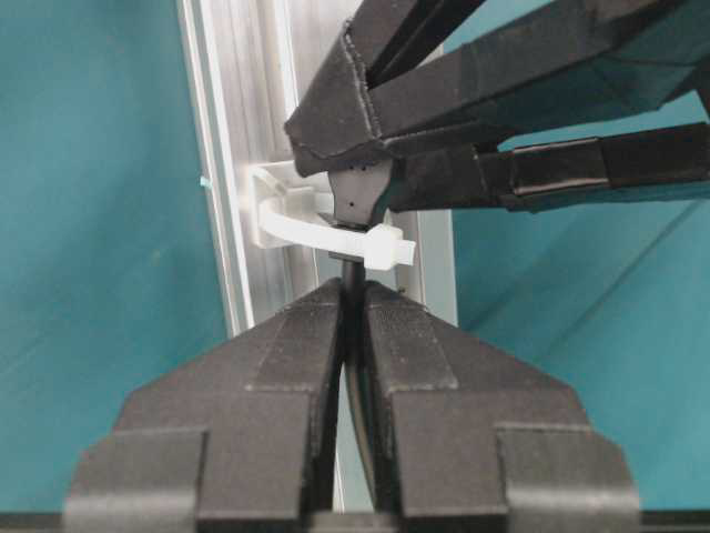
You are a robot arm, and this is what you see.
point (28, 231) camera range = 178 mm
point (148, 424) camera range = 76 mm
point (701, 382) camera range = 287 mm
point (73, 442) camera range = 195 mm
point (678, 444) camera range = 292 mm
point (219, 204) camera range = 184 mm
